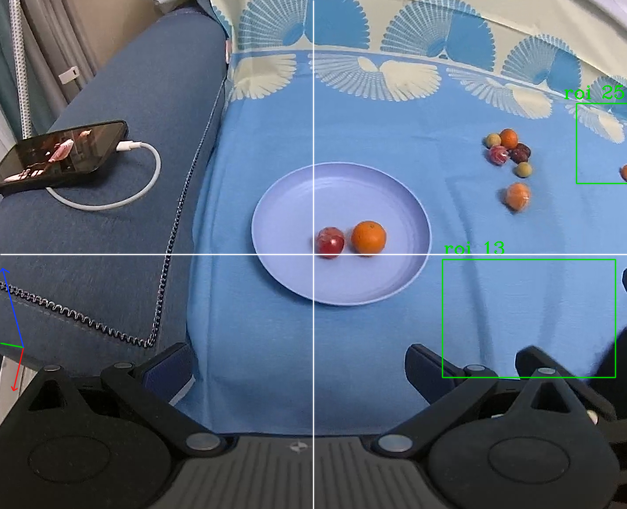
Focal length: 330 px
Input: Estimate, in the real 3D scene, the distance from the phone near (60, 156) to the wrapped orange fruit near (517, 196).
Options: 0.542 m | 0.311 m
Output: 0.542 m
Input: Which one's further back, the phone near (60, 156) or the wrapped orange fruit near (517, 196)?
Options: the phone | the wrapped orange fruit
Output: the wrapped orange fruit
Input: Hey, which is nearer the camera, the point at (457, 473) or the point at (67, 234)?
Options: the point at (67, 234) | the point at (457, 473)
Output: the point at (457, 473)
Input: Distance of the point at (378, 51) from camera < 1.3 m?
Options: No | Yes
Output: Yes
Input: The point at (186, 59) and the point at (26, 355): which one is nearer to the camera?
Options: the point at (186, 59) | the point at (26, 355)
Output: the point at (26, 355)
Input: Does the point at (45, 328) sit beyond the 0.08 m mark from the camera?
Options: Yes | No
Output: Yes
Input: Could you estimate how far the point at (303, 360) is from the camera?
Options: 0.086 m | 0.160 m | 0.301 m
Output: 0.301 m
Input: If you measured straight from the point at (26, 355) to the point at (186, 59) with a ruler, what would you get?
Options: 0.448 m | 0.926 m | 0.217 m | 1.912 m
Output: 0.448 m
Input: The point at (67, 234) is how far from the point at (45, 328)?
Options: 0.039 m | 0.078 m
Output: 0.078 m
